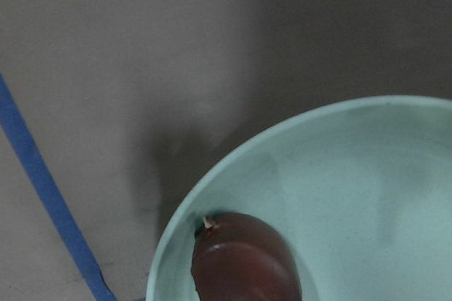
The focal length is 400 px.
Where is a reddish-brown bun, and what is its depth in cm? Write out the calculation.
Pixel: (247, 299)
Edges: (199, 299), (295, 272)
Apparent span = sqrt((295 - 199)^2 + (299 - 272)^2) = 100 px
Physical span ≈ 4.0 cm
Distance = focal length * physical span / apparent span = 400 * 4.0 / 100 = 16.0 cm
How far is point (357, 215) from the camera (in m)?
0.18
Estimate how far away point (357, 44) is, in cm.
16.0
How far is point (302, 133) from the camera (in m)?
0.16
